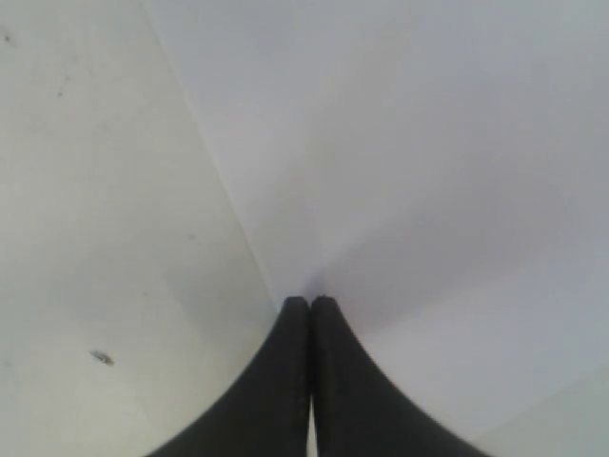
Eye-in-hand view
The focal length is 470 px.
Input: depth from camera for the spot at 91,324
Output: 112 millimeters.
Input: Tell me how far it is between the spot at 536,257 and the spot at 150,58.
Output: 120 millimeters.
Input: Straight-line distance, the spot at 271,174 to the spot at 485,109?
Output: 62 millimeters.
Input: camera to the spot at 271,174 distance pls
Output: 116 millimeters.
